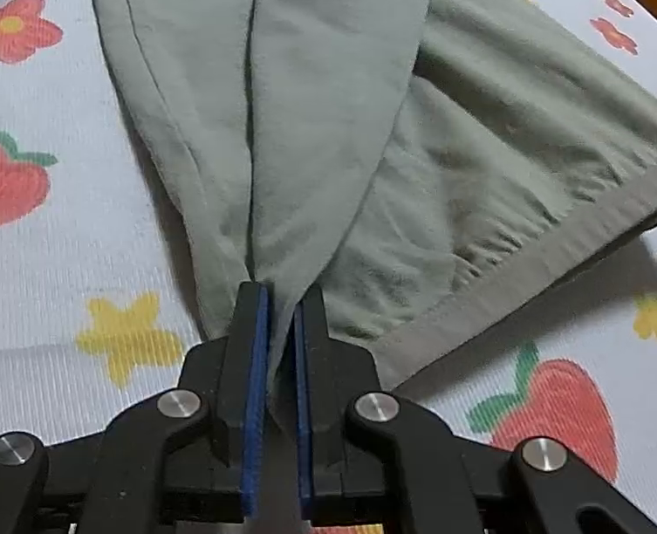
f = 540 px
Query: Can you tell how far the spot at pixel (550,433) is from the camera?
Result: 13.9 cm
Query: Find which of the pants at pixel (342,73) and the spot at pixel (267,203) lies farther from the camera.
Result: the pants at pixel (342,73)
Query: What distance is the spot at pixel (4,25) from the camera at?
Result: 16.6 cm
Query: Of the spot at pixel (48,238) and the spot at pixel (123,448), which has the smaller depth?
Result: the spot at pixel (123,448)
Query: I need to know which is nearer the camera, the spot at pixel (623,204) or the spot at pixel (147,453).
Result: the spot at pixel (147,453)
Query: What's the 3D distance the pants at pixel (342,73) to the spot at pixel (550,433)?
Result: 13.2 cm
